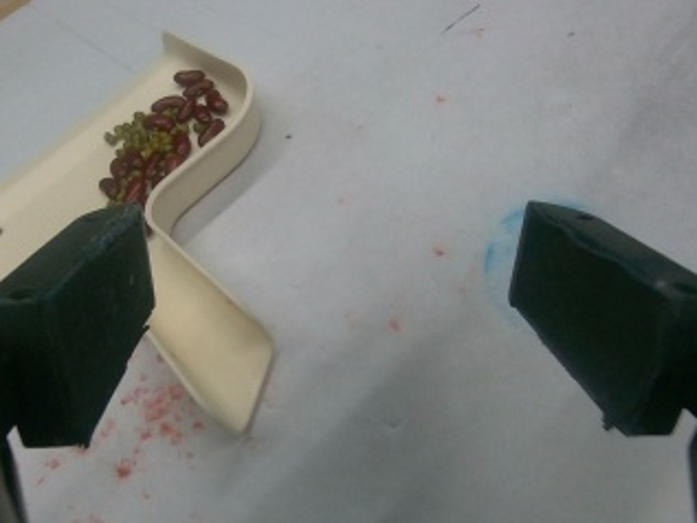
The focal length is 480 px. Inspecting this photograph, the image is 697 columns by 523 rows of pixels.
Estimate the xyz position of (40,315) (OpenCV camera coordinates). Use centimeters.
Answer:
(-4.4, 0.8, 6.4)

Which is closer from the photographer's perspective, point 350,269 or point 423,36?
point 350,269

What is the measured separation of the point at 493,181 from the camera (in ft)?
0.559

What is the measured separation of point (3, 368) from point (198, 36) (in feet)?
0.788

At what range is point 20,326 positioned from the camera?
6.4 centimetres

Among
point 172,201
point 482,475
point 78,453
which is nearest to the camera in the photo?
point 482,475

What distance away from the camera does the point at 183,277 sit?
0.173 metres

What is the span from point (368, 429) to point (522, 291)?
5.9 centimetres

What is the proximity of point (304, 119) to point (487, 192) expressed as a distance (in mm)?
85

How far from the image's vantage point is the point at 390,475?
0.127 meters

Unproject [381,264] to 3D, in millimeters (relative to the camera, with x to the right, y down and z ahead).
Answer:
(11, 1, 161)

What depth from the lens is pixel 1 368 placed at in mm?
63

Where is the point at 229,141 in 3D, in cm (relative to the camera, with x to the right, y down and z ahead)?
(-4.7, -4.7, 18.5)

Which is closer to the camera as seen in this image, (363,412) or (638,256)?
(638,256)

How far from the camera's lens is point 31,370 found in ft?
0.215

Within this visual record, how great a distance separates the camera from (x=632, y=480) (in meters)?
0.119

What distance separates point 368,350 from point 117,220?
8.3 centimetres

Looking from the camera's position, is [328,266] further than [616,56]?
No

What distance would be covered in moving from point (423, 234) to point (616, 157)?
0.069m

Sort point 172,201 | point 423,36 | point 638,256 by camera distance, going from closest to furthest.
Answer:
point 638,256, point 172,201, point 423,36

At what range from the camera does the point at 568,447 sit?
0.408ft

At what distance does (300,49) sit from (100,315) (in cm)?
19.1

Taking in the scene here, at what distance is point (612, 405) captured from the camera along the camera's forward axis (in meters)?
0.081
